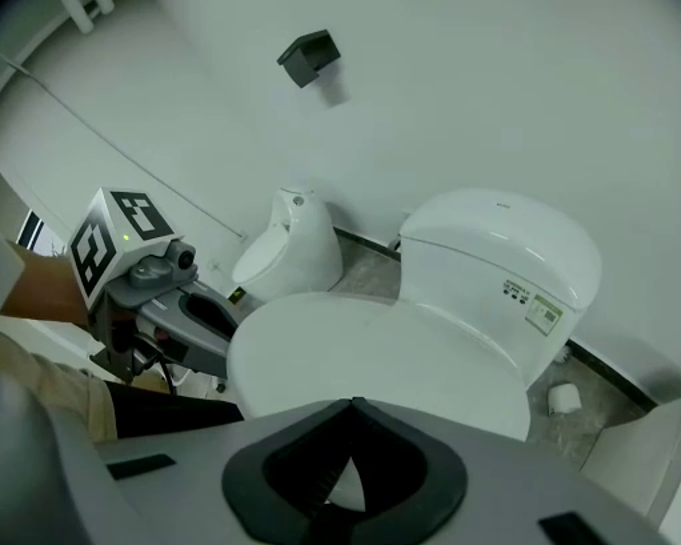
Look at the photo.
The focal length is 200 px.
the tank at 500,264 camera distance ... 26.5 centimetres
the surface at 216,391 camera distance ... 111.0 centimetres
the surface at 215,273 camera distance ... 158.3 centimetres
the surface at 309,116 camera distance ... 80.6 centimetres
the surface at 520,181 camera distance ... 37.7 centimetres
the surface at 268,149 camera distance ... 136.0 centimetres
